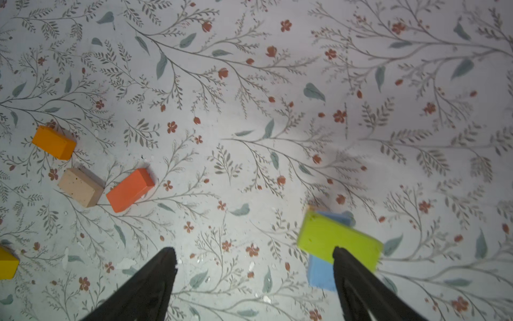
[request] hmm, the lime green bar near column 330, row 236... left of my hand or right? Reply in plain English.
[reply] From what I can see, right.
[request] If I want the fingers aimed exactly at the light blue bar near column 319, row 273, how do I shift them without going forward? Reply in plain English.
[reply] Just 6 centimeters right and 7 centimeters down.
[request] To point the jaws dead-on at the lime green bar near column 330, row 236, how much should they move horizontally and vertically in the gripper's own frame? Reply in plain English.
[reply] Move 6 centimeters right and 3 centimeters down.
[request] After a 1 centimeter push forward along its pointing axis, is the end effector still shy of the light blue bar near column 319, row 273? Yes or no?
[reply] Yes
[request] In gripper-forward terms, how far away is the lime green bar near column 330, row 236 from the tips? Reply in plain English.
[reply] 4 centimeters more.
